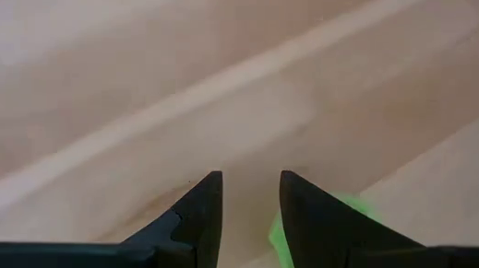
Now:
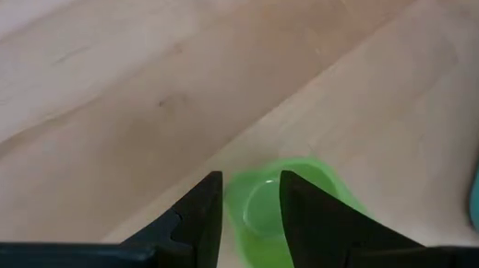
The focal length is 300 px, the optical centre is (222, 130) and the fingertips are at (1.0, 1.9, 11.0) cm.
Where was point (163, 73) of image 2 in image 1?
[288, 149]
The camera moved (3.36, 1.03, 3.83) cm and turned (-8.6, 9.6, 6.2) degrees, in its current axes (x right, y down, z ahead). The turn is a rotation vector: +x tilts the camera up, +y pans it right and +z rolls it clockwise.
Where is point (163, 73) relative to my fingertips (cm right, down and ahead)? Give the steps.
In image 1: (288, 149)
Lens distortion: small
Without the rotation = (288, 149) rotated by (8.6, -9.6, -6.2) degrees = (236, 100)
Shift in x = 236 - 163 = 73 px
Pixels from centre = 236 - 222 = 14 px
Depth = (focal length * move right - pixels from centre * move ahead) / shift = (300 * 3.36 - 14 * 3.83) / 73 = (1008 - 53.62) / 73 = 954.38 / 73 = 13.1 cm
Right of the camera = (x - centre x) * depth / focal length = (163 - 222) * 13.1 / 300 = -2.6 cm
Down from the camera = (y - centre y) * depth / focal length = (73 - 130) * 13.1 / 300 = -2.5 cm
From the fingertips = (right, down, depth) - fingertips = (-2.6, -2.5, 13.1) - (1.0, 1.9, 11.0) = (-3.6, -4.4, 2.1) cm
Between the fingers? no
